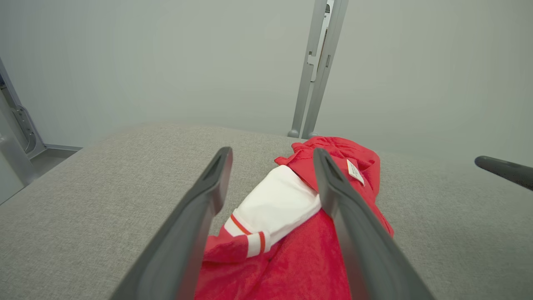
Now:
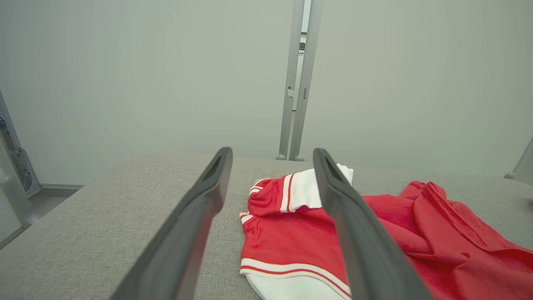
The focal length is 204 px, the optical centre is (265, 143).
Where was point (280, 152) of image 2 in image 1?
[293, 127]
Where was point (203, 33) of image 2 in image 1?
out of view
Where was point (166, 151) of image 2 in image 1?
[170, 117]
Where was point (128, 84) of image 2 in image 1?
[127, 40]
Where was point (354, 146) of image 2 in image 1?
[376, 127]
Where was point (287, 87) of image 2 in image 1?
[308, 52]
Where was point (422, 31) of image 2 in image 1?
out of view
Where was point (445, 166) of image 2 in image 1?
[474, 156]
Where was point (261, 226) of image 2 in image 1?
hidden
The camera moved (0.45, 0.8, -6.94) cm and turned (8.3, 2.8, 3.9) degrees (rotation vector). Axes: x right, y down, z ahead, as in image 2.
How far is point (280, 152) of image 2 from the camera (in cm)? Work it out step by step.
In image 1: (293, 127)
Lens distortion: small
Corrected for the turn = (293, 127) rotated by (-8.3, -2.8, -3.9) degrees = (283, 155)
Shift in x = 283 - 280 = 3 px, too small to triangulate
Depth by eye: about 81.1 cm
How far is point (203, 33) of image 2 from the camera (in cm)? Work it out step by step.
In image 1: out of view, so can't triangulate
Depth by eye: about 63.5 cm
